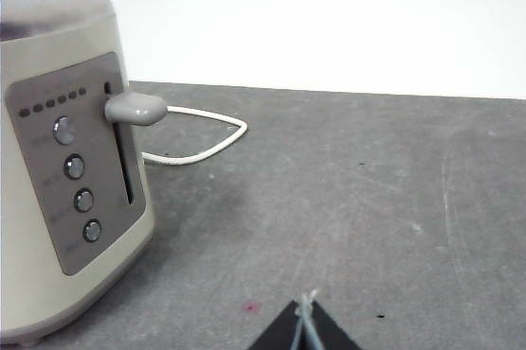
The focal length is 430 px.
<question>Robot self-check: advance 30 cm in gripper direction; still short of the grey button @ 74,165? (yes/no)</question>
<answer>no</answer>
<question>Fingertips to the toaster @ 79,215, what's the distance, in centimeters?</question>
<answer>About 16.9 cm straight-line.</answer>
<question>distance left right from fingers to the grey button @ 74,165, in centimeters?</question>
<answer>Around 12.6 cm left.</answer>
